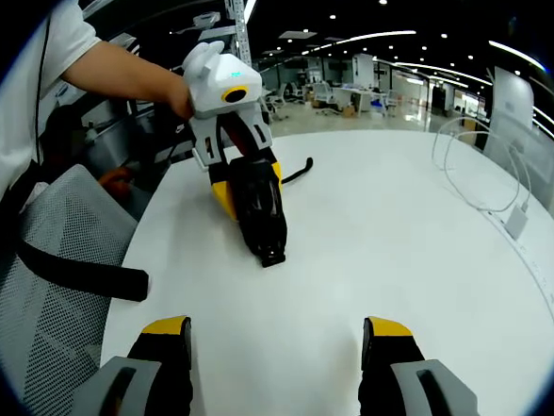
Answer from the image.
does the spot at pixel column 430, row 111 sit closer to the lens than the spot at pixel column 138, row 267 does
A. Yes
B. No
B.
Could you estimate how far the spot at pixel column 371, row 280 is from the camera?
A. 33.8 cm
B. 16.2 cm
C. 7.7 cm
B.
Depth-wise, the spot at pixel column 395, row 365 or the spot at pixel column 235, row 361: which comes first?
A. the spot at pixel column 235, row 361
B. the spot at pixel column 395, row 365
B.
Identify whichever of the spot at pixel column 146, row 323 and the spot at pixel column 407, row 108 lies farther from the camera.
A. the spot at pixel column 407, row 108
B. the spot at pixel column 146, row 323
A.
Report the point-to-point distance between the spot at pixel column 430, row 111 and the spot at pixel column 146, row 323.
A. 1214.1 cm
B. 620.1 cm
B.
